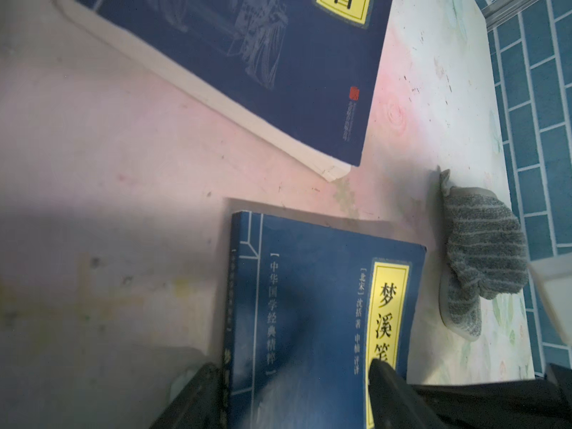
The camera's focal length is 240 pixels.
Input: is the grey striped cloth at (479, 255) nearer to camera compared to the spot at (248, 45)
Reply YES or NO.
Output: NO.
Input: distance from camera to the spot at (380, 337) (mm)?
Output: Estimated at 130 millimetres.
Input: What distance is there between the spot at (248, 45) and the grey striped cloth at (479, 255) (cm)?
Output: Straight line: 24.7 centimetres.
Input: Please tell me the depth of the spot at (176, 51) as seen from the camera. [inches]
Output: About 3.7 inches.
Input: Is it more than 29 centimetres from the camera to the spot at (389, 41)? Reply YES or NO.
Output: NO.
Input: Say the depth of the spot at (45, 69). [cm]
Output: It's about 7.9 centimetres away.
